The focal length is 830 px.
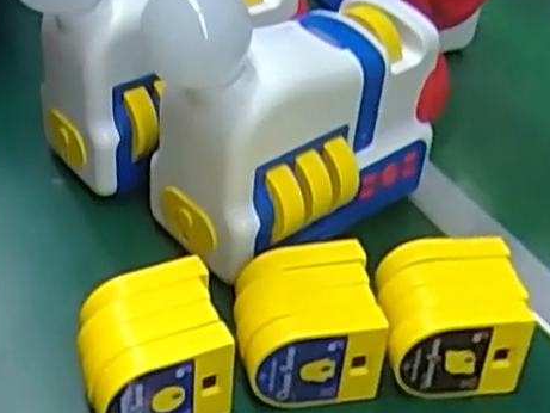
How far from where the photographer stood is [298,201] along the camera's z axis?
50.7 centimetres

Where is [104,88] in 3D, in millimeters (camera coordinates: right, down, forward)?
(-118, -81, 558)

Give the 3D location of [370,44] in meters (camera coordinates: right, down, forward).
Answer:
(0.060, -0.102, 0.523)

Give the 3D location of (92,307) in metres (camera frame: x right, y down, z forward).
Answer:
(-0.100, 0.055, 0.450)

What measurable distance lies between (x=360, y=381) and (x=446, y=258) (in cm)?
8.6

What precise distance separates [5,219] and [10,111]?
0.108 m

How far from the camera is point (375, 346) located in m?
0.457

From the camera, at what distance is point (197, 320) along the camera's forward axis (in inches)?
17.33

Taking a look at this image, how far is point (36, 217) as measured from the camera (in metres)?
0.573

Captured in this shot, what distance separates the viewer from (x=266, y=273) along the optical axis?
0.479 meters

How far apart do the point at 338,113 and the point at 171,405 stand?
7.72 inches

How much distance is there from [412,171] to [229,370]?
21.3 cm

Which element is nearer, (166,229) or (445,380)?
(445,380)

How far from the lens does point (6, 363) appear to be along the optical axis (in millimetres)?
480

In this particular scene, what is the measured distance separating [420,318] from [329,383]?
60mm

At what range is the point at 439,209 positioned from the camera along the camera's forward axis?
0.649 meters

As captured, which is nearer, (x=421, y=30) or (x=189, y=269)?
(x=189, y=269)

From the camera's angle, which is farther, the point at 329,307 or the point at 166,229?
the point at 166,229

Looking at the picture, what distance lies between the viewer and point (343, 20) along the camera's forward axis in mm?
530

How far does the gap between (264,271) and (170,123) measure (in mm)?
110

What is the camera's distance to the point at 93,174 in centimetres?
57.1
